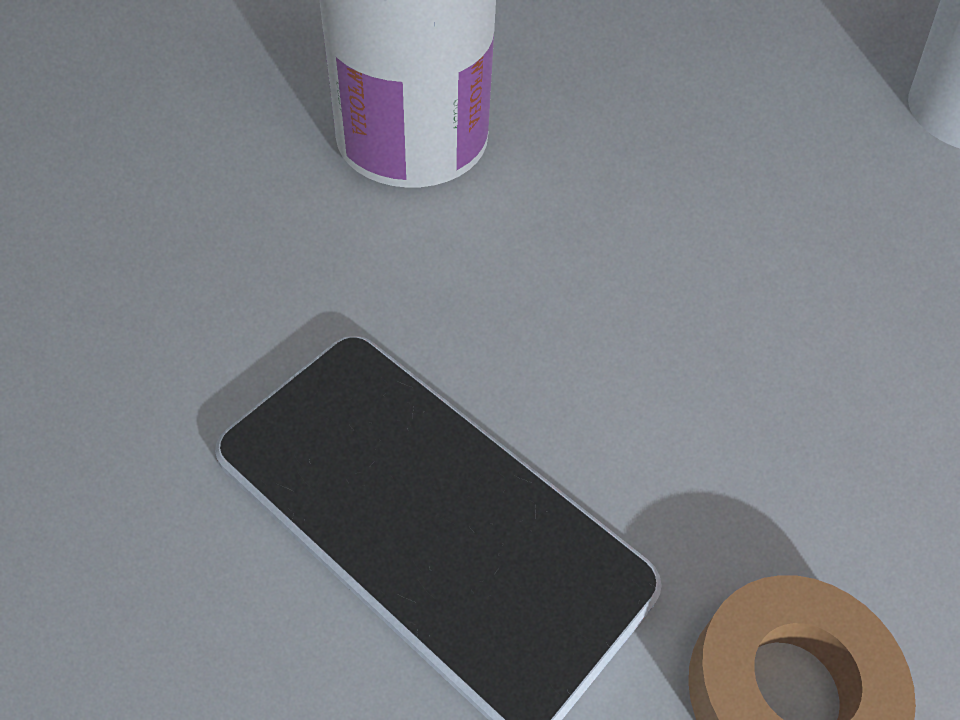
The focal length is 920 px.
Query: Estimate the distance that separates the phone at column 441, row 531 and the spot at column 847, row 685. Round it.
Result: 14 cm
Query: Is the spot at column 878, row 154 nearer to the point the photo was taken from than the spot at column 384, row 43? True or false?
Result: false
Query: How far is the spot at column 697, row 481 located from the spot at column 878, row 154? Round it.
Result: 20 cm
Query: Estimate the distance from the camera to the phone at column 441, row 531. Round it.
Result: 31 cm
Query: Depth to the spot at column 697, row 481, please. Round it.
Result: 33 cm
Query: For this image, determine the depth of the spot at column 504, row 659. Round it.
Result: 29 cm
